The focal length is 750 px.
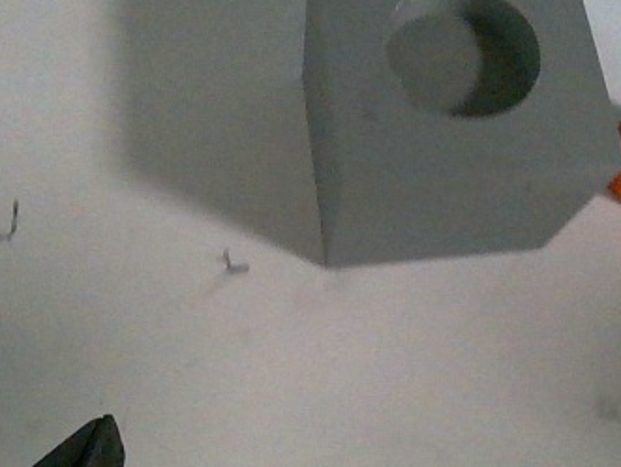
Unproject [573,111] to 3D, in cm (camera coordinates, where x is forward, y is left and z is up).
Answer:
(23.1, -8.2, 3.8)

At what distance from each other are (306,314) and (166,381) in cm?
5.8

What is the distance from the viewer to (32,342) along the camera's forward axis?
27.8cm

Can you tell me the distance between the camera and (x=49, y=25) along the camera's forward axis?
1.085 feet

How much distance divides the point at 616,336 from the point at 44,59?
26.2cm

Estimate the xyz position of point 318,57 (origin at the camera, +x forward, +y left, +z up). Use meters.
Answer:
(0.253, -0.003, 0.059)

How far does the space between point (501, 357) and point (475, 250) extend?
42 mm

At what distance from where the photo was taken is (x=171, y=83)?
0.323 metres

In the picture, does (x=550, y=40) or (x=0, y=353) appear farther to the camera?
(x=0, y=353)

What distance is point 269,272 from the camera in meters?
0.292

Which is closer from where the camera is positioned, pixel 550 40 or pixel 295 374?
pixel 550 40

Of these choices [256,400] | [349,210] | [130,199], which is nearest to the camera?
[349,210]

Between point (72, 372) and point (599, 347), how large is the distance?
0.200m

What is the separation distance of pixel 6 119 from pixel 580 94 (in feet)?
0.734

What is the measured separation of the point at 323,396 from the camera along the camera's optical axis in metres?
0.274

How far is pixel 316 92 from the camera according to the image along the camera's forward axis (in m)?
0.271

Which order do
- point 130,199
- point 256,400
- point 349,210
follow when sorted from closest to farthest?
point 349,210
point 256,400
point 130,199

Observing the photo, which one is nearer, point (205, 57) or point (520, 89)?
point (520, 89)

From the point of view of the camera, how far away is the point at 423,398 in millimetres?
275

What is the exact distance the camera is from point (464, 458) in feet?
0.876

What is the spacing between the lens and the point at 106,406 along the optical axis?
270 mm

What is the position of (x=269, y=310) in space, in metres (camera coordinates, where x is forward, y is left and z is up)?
(0.286, 0.015, -0.029)

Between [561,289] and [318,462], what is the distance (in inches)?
4.64
